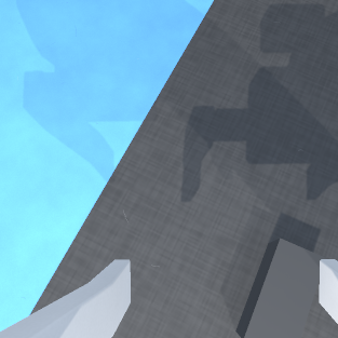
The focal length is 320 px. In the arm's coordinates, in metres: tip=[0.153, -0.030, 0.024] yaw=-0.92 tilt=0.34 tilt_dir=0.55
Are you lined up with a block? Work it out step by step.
Block: at (281, 299)
Spot straight below the gripper: (211, 280)
Error right in the image ≈ 0.043 m
Error up in the image ≈ -0.011 m
Image right, in the arm's axes = (cos(yaw), sin(yaw)) = (cos(-0.92), sin(-0.92)) = (0.606, -0.796)
Image up, in the arm's axes = (-sin(yaw), cos(yaw)) = (0.796, 0.606)
Move = error right * image right + error up * image up = 0.043 * (0.606, -0.796) + (-0.011) * (0.796, 0.606) = (0.017, -0.041) m
New position = tip + move = (0.153, -0.030) + (0.017, -0.041) = (0.170, -0.071) m
Length of the move = sqrt(0.017^2 + (-0.041)^2) = 0.044 m
Lined up (within 0.02 m)? 0.044 >= 0.02, so no
